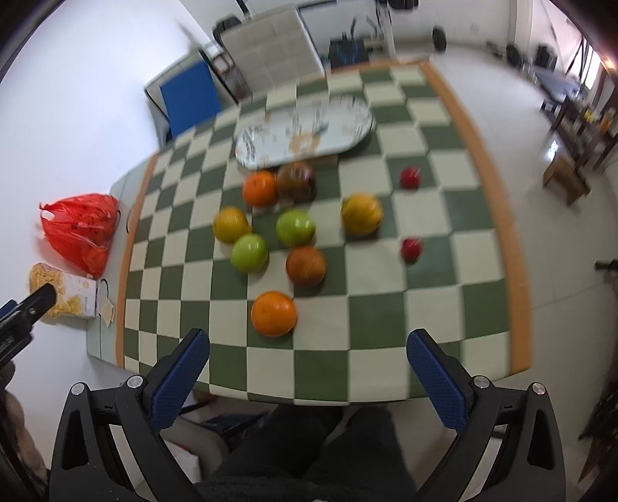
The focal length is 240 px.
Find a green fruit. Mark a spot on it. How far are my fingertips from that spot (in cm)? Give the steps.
Where the fingertips would meet: pixel (309, 327), depth ≈ 12.9 cm
Green fruit: pixel (250, 251), depth ≈ 34.7 cm
Ahead = object depth − fingertip depth = 34.7 − 12.9 = 21.8 cm
Right of the fingertips ≈ -8.6 cm
Down from the fingertips ≈ -5.1 cm
Straight-line distance = √(ahead² + right² + down²) = √(21.8² + (-8.6)² + (-5.1)²) = 24.0 cm
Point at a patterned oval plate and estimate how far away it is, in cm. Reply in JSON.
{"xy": [329, 126], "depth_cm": 41.8}
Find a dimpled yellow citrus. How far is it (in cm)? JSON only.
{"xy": [359, 224], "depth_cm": 31.1}
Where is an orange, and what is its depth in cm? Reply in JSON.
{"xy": [273, 311], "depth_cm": 30.6}
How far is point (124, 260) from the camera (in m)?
0.54
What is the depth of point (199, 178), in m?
0.51
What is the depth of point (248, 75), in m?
0.90
